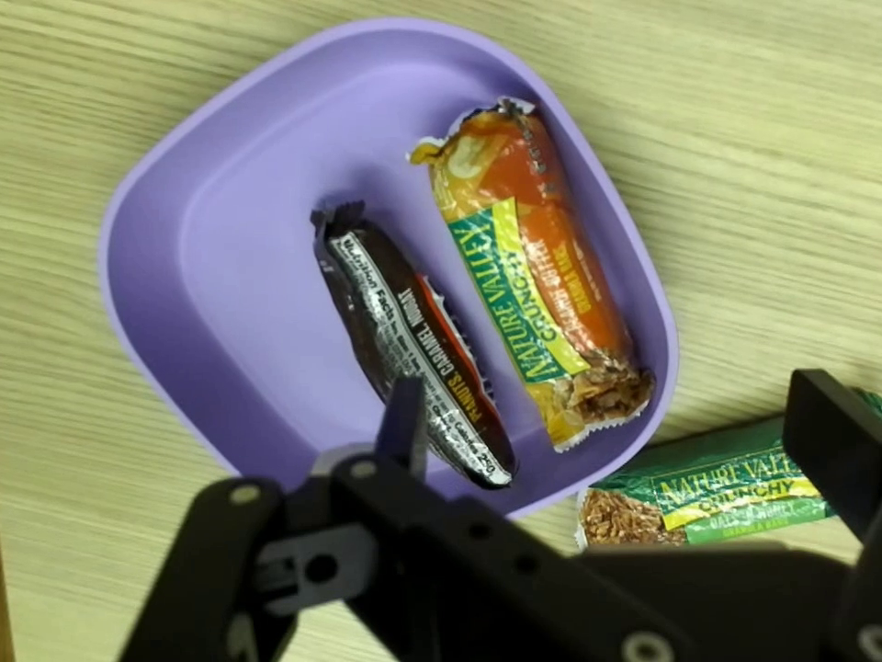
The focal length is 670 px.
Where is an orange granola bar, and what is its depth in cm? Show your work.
Location: (538, 268)
Endpoints: (465, 117), (619, 423)
Apparent span = √((619 − 465)² + (423 − 117)²) = 343 px
Real span ≈ 12.0 cm
Depth = focal length × real span ÷ apparent span = 670 × 12.0 ÷ 343 = 23.4 cm
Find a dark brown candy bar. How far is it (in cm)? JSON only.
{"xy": [410, 341], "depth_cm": 23.9}
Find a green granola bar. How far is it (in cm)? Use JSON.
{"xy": [731, 488], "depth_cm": 25.8}
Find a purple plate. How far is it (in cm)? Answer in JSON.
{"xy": [235, 277], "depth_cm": 26.4}
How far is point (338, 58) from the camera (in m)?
0.21
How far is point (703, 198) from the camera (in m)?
0.23
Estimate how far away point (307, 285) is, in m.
0.26
